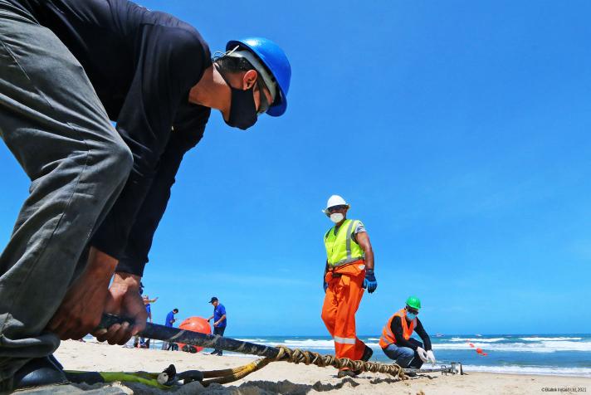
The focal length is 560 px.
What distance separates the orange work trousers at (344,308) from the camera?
4.80 m
